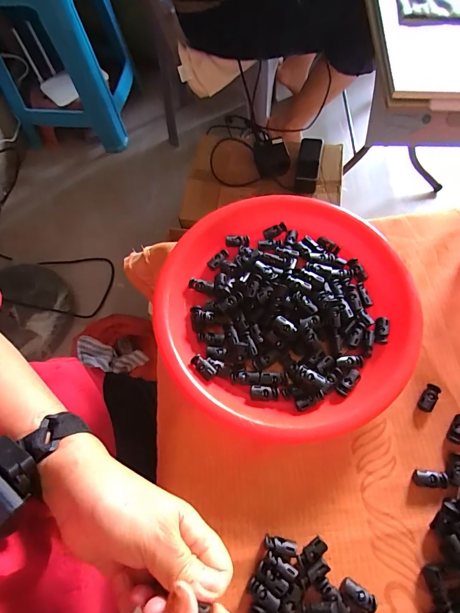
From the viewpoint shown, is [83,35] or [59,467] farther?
[83,35]

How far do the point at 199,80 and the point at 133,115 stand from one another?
1.692 feet

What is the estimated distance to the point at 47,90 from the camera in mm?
1064

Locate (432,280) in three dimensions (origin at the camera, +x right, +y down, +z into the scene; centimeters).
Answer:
(23.0, -3.0, 39.2)

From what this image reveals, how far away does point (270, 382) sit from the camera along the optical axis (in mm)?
332

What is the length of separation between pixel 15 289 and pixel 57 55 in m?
0.724

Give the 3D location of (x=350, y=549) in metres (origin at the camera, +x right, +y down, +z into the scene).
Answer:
(0.103, 0.207, 0.296)

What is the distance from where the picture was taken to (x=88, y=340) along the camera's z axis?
0.840m

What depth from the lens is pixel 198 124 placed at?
1222mm

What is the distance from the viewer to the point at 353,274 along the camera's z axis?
376mm

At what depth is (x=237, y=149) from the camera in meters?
0.872

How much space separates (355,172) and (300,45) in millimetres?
416

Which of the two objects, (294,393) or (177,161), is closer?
(294,393)

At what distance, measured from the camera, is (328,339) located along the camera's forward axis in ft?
1.150

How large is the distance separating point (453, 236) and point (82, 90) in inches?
46.40

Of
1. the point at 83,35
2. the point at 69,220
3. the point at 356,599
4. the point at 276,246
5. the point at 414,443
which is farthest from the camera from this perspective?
the point at 69,220

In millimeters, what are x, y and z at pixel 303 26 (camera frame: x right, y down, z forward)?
(205, -787, 971)

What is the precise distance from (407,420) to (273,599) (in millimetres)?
194

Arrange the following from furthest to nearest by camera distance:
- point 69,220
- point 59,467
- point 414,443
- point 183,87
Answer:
1. point 69,220
2. point 183,87
3. point 414,443
4. point 59,467

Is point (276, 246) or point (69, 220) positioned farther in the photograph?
point (69, 220)

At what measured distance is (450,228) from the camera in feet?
1.392

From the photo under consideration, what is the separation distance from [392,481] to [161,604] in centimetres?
21.5

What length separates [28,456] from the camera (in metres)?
0.237
